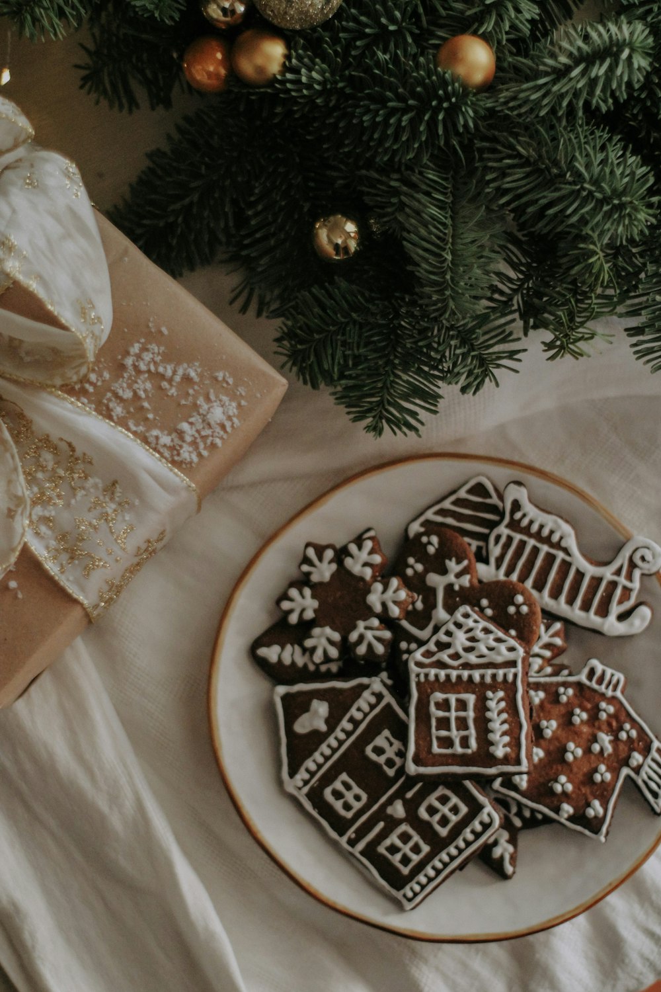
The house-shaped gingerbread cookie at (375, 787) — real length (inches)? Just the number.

4.1

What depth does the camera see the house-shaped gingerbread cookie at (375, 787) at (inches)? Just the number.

19.4

